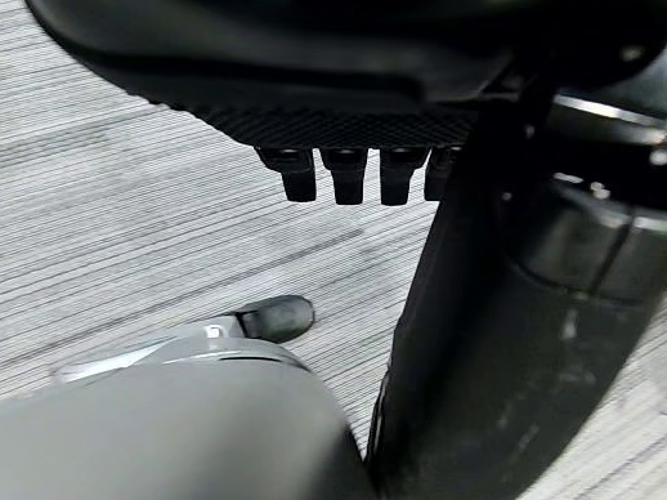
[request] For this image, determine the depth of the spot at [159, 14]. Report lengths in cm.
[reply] 5
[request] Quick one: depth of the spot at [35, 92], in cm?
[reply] 61
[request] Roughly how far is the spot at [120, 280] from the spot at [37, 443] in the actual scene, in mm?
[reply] 516
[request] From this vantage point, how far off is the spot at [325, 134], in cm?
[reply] 8
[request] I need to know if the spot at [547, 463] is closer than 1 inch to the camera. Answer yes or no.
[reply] no
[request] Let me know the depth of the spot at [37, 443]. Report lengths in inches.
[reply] 4
